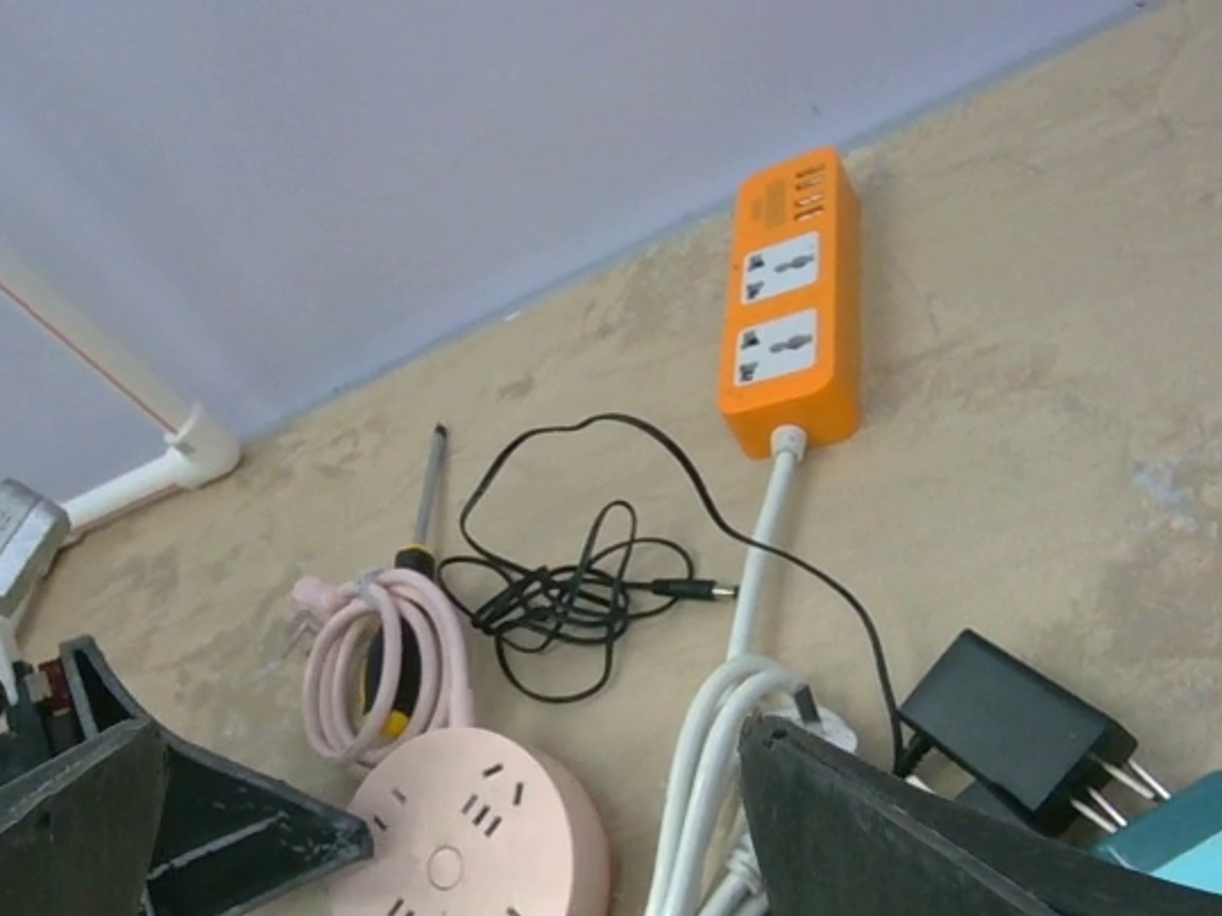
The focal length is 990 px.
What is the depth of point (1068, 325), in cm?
36.6
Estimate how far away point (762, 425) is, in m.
0.40
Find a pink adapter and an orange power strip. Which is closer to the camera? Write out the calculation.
Pink adapter: pixel (470, 912), depth: about 33.4 cm
Orange power strip: pixel (790, 357), depth: about 39.5 cm
Compare the depths: 33.4 < 39.5
Closer: pink adapter
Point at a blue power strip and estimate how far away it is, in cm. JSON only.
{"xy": [1211, 840], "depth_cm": 23.3}
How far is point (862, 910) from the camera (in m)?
0.10
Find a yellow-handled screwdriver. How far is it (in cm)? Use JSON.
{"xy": [416, 556], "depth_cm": 47.2}
